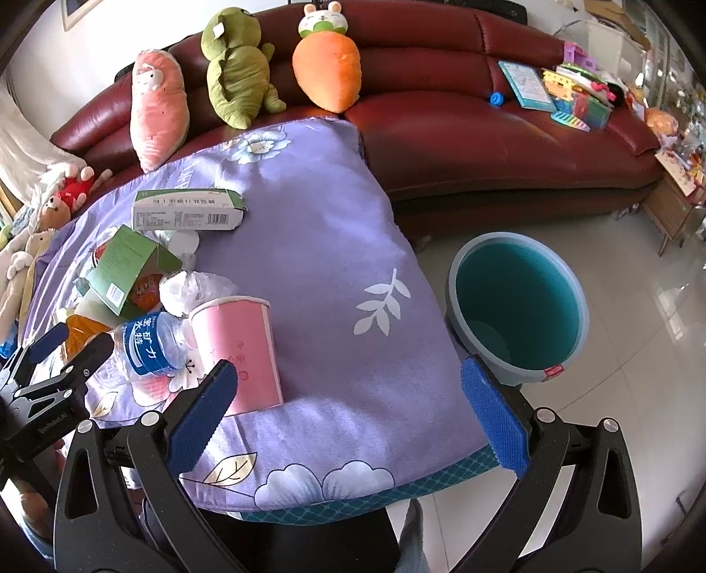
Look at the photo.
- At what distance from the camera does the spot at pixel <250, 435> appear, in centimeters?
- about 19.6 cm
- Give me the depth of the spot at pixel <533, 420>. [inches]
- about 2.4 in
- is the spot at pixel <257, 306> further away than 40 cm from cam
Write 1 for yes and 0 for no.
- 0
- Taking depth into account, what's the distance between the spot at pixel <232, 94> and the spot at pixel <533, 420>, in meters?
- about 0.969 m
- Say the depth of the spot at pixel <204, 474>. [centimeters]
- about 17.1 cm
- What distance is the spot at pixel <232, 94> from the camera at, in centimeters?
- about 64.6 cm
